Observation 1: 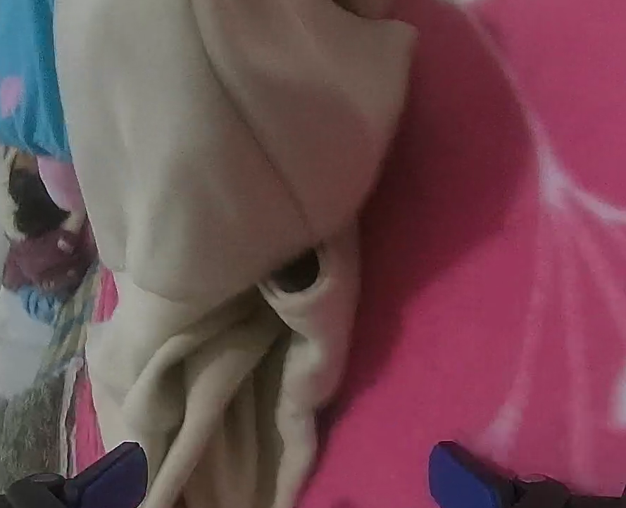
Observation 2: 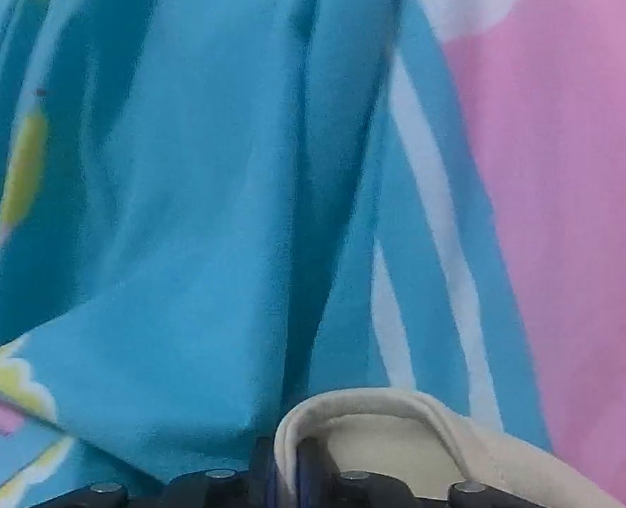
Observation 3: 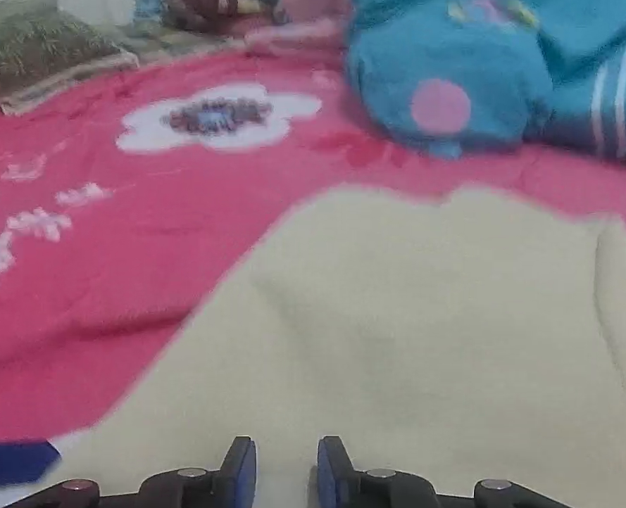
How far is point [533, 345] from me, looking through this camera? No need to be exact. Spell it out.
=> One hundred sixty-eight millimetres.
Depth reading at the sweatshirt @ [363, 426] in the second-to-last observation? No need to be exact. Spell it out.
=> One hundred twenty-five millimetres.
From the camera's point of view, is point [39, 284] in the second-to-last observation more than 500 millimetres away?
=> No.
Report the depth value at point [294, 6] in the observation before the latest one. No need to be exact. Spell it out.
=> One hundred seventy-five millimetres.
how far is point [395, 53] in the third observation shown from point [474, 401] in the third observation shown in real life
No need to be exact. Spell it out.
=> Four hundred eighty-eight millimetres.
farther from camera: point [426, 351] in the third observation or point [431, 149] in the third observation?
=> Point [431, 149] in the third observation.
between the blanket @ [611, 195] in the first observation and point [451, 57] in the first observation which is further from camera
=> Point [451, 57] in the first observation.
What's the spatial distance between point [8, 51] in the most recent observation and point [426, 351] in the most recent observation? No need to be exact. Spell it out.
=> Eight hundred thirty-four millimetres.
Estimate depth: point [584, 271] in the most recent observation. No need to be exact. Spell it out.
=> Two hundred twelve millimetres.
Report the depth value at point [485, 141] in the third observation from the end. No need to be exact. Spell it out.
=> One hundred ninety-nine millimetres.
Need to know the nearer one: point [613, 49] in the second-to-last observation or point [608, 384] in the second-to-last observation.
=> Point [608, 384] in the second-to-last observation.
